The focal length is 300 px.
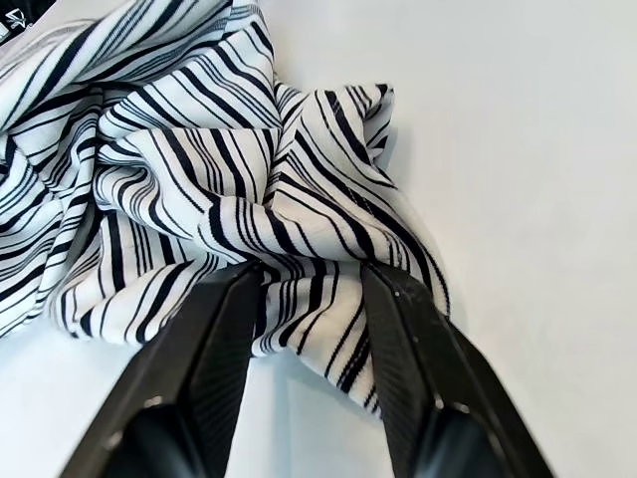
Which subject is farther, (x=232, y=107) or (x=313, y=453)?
(x=232, y=107)

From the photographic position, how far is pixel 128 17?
0.457 ft

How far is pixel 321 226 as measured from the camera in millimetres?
95

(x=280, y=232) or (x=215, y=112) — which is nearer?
(x=280, y=232)

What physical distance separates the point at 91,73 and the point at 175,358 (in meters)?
0.166

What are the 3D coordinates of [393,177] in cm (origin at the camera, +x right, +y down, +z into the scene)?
(3.2, -3.4, 13.0)

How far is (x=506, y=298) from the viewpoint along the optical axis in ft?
0.324

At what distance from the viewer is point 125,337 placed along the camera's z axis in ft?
0.371

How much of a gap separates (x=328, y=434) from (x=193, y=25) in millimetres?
194

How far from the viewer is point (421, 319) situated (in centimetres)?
6.6

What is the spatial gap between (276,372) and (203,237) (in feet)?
0.184

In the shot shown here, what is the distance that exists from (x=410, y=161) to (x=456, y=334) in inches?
3.50

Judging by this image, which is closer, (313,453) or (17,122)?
(313,453)

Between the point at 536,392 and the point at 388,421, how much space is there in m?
0.049

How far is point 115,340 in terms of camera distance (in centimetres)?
11.4

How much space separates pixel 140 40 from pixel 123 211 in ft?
0.293

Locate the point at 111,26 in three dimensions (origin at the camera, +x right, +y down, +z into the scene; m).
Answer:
(-0.097, -0.108, 0.139)

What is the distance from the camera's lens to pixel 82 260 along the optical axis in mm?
139

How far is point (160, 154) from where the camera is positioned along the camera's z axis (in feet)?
0.380

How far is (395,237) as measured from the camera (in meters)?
0.101

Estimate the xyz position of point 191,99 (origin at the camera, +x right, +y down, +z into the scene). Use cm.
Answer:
(-5.8, -7.1, 13.7)
